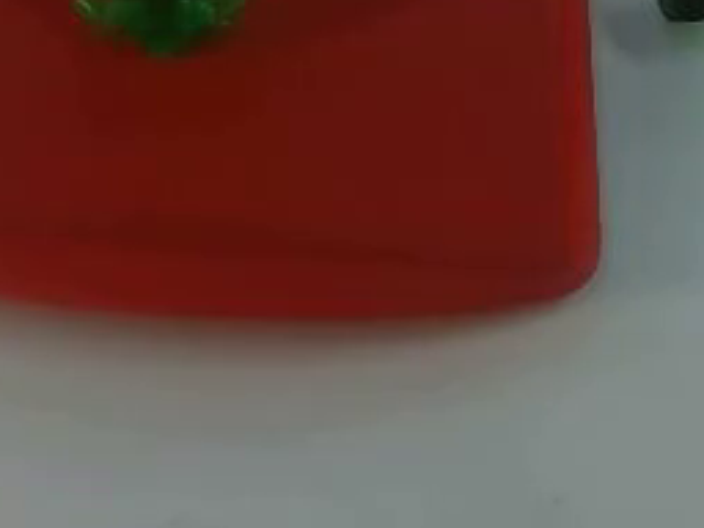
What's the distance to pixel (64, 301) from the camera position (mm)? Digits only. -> 470
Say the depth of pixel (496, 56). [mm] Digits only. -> 573
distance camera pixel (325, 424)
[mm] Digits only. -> 475
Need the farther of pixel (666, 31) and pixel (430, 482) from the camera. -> pixel (666, 31)
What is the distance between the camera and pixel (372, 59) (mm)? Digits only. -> 571
